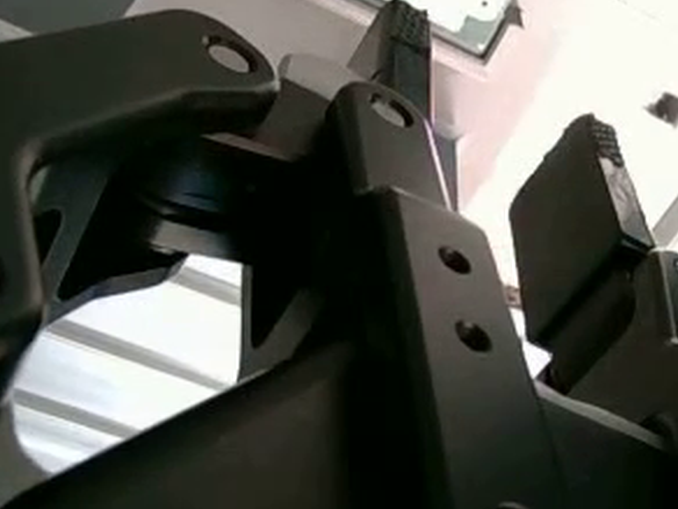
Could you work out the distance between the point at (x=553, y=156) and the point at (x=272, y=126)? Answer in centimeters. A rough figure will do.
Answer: about 6 cm
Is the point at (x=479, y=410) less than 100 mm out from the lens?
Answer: yep
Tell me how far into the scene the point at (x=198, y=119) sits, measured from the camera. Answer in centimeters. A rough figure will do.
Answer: about 11 cm
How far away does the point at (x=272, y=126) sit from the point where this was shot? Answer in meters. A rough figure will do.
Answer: about 0.12 m
